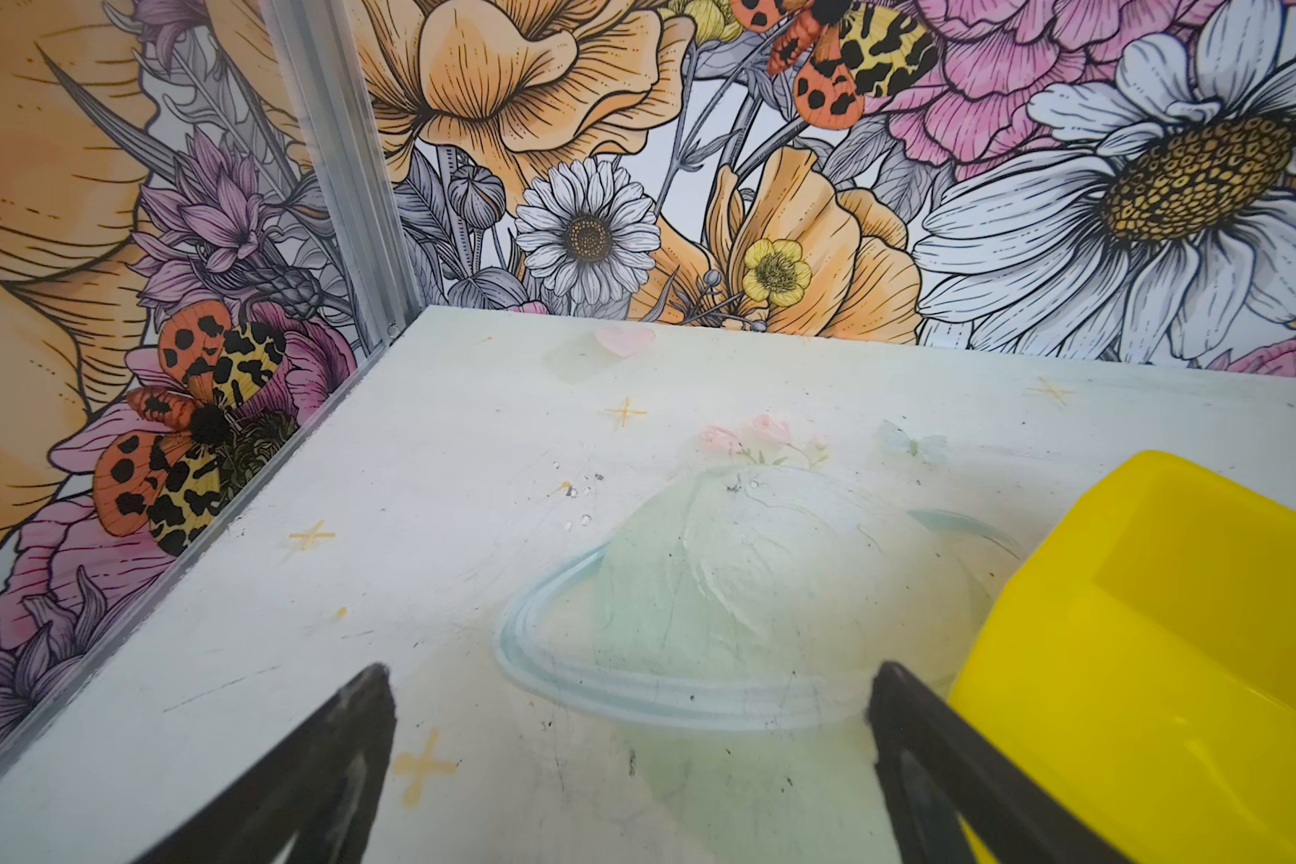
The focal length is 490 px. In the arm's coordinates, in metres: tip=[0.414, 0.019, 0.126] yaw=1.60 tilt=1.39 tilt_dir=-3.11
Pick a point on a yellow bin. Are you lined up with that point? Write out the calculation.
Yellow bin: pixel (1154, 673)
Spot straight below the gripper: below the picture
Gap right in the picture ≈ 0.233 m
Gap up in the picture ≈ 0.061 m
Picture right, in the arm's axes = (cos(yaw), sin(yaw)) = (cos(1.60), sin(1.60)) = (-0.029, 1.000)
Picture up, in the arm's axes = (-sin(yaw), cos(yaw)) = (-1.000, -0.029)
Move = gap right × picture right + gap up × picture up = 0.233 × (-0.029, 1.000) + 0.061 × (-1.000, -0.029) = (-0.068, 0.231) m
New position = tip + move = (0.414, 0.019) + (-0.068, 0.231) = (0.346, 0.250) m
Distance to move = √((-0.068)² + 0.231²) = 0.241 m
Lined up (within 0.02 m)? 0.241 ≥ 0.02, so no
